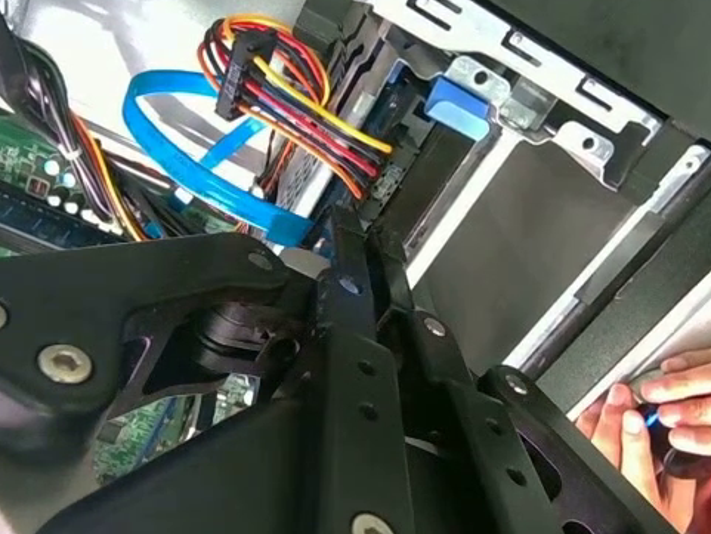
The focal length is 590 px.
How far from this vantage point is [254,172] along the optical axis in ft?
1.058

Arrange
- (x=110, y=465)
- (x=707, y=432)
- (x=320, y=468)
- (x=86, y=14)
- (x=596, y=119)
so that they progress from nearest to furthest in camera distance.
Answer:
(x=320, y=468) < (x=596, y=119) < (x=86, y=14) < (x=707, y=432) < (x=110, y=465)

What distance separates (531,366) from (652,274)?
0.144 feet

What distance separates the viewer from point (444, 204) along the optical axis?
0.570ft

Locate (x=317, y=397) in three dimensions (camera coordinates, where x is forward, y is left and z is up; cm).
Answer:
(8.3, 0.6, -1.8)

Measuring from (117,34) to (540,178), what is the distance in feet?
0.695

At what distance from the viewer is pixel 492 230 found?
0.273 m

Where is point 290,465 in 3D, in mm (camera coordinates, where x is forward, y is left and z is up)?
(75, 8, -26)

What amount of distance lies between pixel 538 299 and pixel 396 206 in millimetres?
73

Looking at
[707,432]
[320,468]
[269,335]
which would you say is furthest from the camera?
[707,432]

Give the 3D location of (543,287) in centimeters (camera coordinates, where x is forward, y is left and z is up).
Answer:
(21.3, -6.6, -0.7)

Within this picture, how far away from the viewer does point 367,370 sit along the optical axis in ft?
0.301

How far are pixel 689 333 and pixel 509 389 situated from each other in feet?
1.148

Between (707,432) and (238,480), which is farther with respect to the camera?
(707,432)

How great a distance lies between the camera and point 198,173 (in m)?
0.157

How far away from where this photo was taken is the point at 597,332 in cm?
17.5

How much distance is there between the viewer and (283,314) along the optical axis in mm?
110

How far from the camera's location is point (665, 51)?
0.137 metres

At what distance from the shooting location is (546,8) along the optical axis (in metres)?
0.130

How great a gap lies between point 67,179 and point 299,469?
27.0 cm

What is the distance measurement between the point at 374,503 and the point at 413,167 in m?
0.116

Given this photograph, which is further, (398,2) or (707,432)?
(707,432)

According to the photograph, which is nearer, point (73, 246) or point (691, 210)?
point (691, 210)
